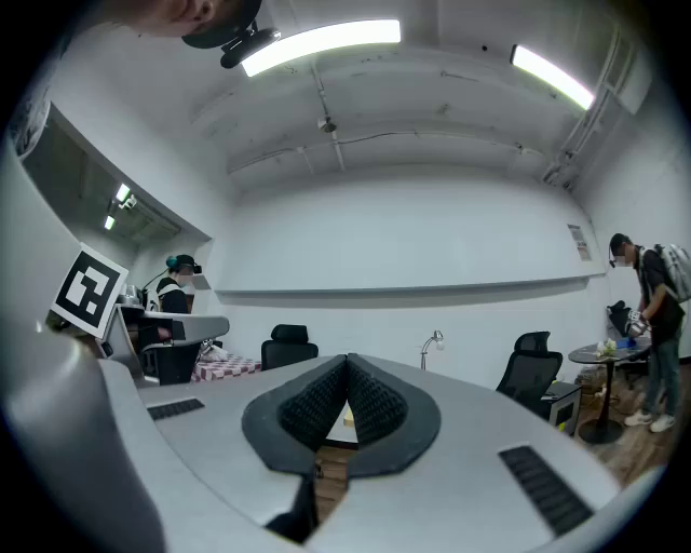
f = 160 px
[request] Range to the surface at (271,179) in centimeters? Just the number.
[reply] 216
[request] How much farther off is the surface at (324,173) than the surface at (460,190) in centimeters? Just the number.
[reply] 49
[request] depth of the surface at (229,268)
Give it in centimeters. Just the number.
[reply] 182
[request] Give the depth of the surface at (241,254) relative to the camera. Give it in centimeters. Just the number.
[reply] 186
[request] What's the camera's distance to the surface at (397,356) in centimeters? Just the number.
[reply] 131
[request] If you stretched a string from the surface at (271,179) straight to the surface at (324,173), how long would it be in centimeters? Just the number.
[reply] 83
